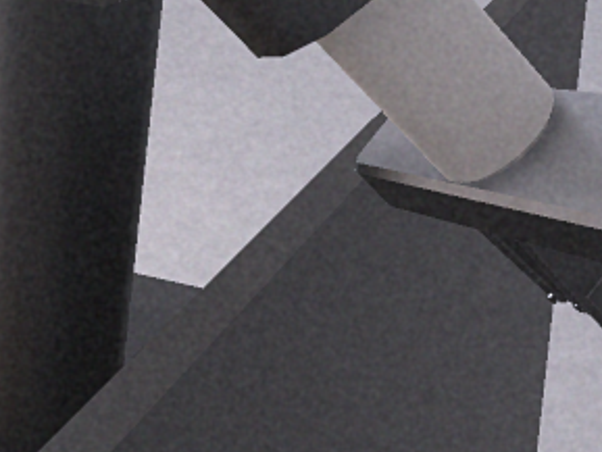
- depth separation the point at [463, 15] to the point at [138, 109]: 18.5 cm
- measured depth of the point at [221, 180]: 288.5 cm
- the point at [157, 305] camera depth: 118.7 cm
